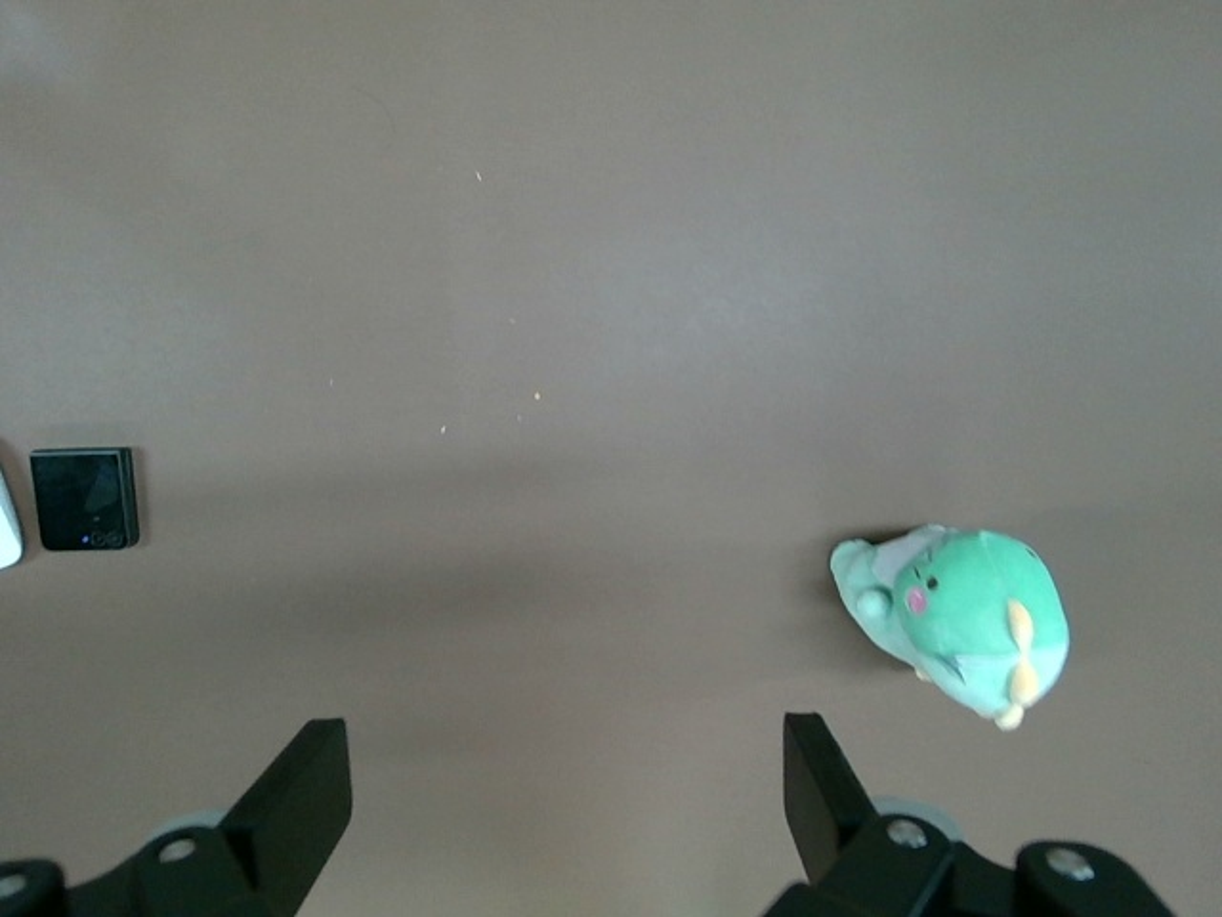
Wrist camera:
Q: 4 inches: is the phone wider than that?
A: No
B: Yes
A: A
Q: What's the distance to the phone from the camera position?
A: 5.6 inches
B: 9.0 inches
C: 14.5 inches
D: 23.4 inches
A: D
